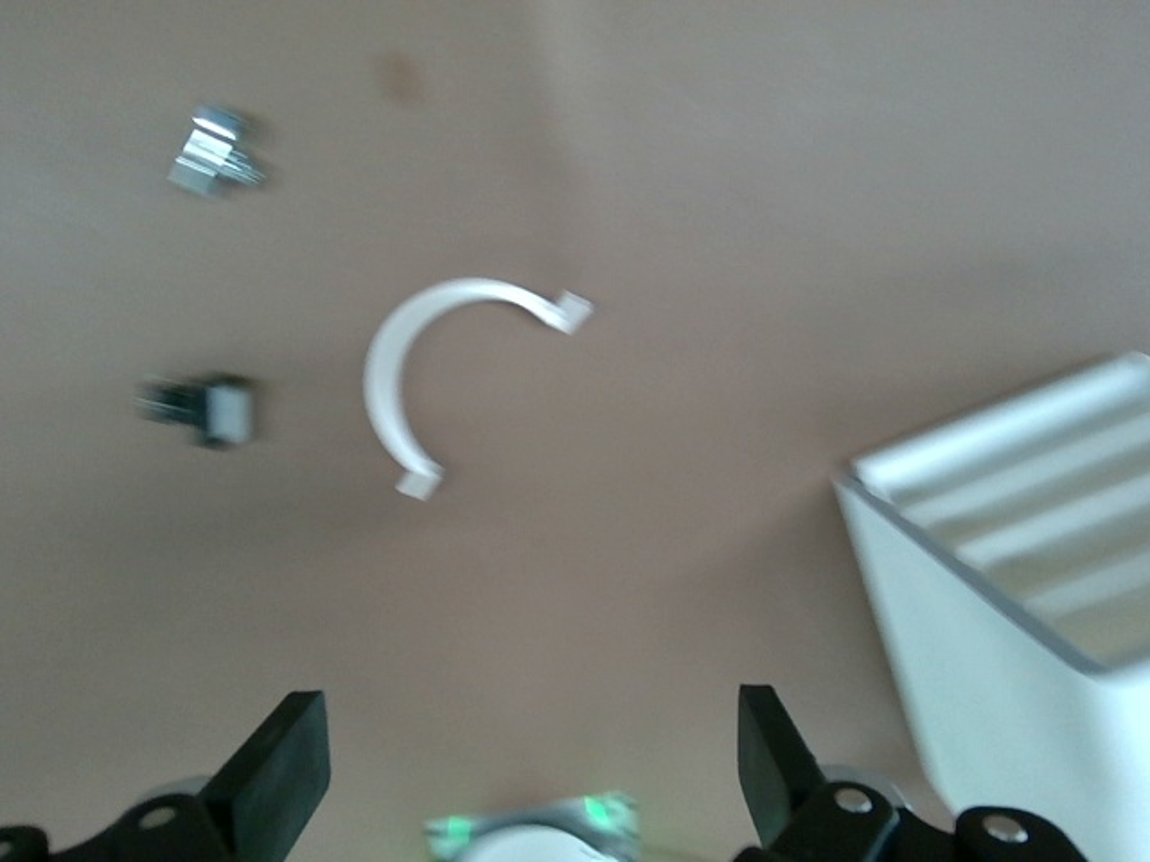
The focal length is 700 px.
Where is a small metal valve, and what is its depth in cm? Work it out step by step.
Location: (212, 160)
Edge pixels: (209, 195), (240, 118)
Size in the image = sqrt((240 - 209)^2 + (195 - 118)^2) = 83 px
Actual size: about 5.6 cm
Distance from the camera = focal length * actual size / size in the image = 700 * 5.6 / 83 = 47.2 cm
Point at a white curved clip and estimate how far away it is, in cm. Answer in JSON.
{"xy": [565, 315], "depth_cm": 52.0}
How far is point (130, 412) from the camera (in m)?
0.521
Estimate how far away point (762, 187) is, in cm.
51.3
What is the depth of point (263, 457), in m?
0.540
